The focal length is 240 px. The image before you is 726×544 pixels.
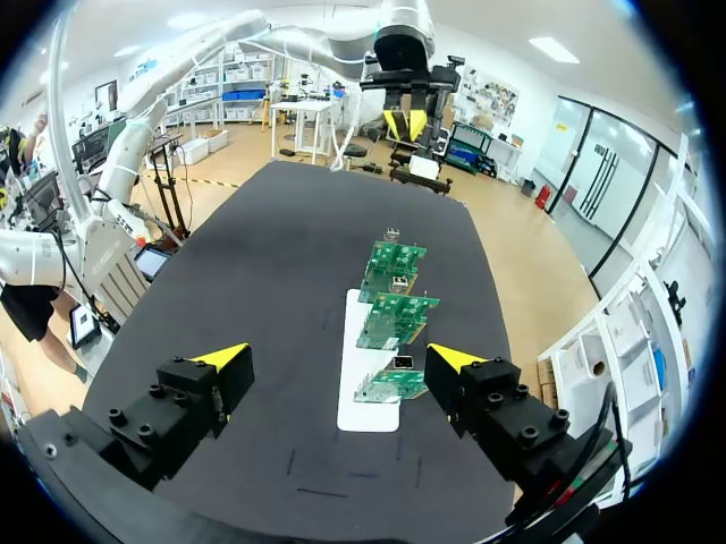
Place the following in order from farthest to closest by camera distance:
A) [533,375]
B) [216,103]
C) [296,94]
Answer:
[216,103] > [296,94] > [533,375]

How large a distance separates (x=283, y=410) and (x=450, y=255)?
467 millimetres

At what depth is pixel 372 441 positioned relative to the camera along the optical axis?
240mm

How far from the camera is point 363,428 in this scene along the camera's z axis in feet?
0.82

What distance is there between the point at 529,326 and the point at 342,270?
5.594 feet

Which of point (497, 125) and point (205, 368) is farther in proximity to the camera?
point (497, 125)

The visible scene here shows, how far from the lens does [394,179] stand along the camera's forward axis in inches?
99.70

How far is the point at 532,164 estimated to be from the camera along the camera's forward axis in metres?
3.53

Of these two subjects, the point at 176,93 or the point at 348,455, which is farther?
the point at 176,93

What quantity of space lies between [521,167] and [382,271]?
17.243ft

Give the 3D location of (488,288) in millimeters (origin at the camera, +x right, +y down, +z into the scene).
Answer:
(314, 55, 466)

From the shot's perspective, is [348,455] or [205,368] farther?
[348,455]

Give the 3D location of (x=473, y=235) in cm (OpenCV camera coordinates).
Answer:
(35.6, -8.1, 60.7)

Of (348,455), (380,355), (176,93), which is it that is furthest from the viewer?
(176,93)

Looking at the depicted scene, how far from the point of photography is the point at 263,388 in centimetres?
27.0

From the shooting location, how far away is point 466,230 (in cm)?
61.4

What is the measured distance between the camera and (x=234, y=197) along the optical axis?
0.56 m

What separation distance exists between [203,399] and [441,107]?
2724mm

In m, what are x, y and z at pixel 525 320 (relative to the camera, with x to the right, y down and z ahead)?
(1.344, 0.426, 1.402)

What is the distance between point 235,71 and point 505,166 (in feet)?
18.32

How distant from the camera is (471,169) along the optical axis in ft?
11.04

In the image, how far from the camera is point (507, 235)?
219.8 centimetres

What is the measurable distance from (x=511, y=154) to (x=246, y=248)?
5112 millimetres
